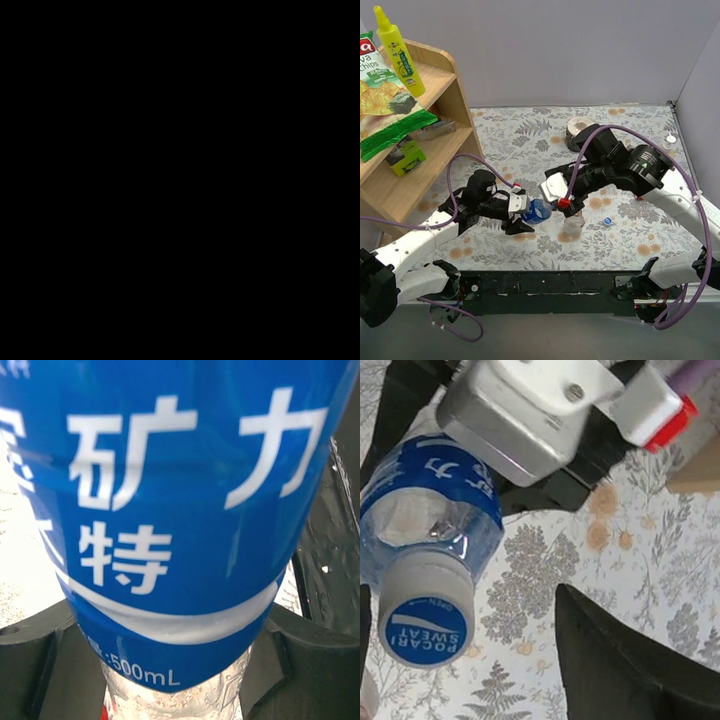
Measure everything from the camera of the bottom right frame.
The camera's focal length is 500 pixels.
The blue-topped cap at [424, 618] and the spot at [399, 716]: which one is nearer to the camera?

blue-topped cap at [424, 618]

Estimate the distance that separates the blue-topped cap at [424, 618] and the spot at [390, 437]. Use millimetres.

127

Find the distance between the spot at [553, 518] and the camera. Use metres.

0.520

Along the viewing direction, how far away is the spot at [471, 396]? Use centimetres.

14.4

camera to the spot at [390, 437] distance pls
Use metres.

0.239

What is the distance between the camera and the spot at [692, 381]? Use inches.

6.0

